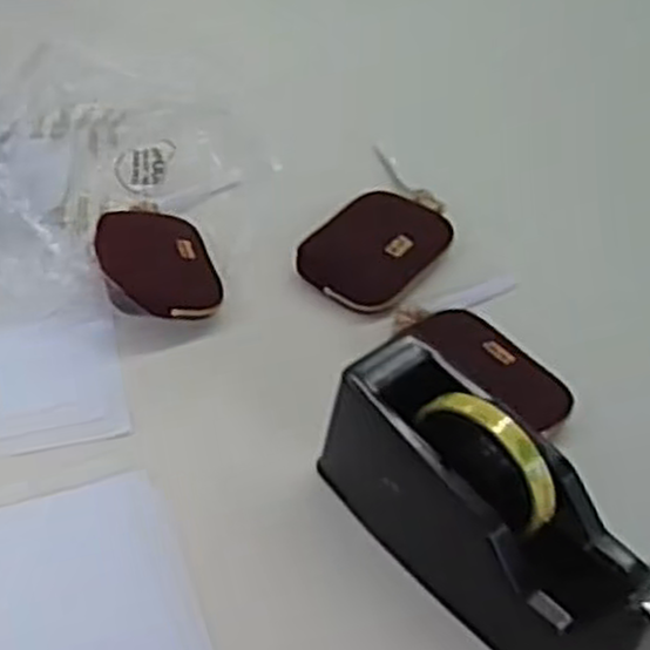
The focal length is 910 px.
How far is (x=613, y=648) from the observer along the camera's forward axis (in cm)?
43.5

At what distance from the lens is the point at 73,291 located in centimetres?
63.3

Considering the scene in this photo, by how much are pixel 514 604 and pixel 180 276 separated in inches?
12.53

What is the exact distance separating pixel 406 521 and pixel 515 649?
82 millimetres

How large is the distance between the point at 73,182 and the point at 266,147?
6.51 inches

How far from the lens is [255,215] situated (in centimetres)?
70.5

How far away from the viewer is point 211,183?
731 millimetres

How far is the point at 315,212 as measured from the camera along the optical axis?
2.292 ft

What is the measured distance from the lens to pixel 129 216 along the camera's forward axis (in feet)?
2.178

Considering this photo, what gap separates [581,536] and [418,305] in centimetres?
21.8

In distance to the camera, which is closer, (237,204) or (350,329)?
(350,329)

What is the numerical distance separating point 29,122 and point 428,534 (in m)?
0.529

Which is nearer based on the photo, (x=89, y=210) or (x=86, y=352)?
(x=86, y=352)

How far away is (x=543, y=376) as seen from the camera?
1.983 ft

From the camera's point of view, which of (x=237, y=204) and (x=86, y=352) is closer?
(x=86, y=352)

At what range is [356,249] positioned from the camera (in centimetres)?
66.4

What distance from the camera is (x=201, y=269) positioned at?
0.650m

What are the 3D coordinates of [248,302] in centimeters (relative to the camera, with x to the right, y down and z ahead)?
(-5.6, -1.7, 65.6)

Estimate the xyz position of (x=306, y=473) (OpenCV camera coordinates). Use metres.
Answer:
(-0.012, 0.092, 0.565)

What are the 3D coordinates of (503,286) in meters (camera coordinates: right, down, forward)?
(0.121, -0.026, 0.656)

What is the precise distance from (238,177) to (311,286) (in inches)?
5.34
